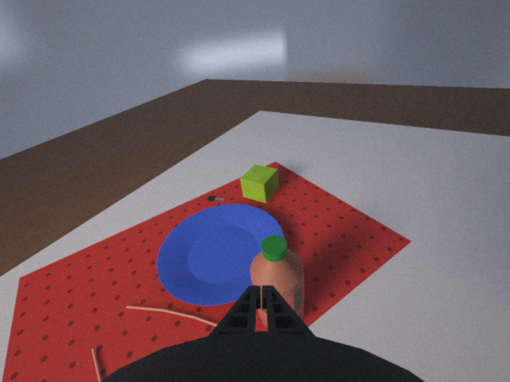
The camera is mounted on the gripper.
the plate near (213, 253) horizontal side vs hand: Left
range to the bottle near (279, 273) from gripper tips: 140mm
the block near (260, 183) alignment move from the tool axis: Left 1mm / up 78mm
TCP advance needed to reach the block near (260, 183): 397mm
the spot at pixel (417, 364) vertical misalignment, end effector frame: Down 147mm
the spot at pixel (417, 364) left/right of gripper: Right
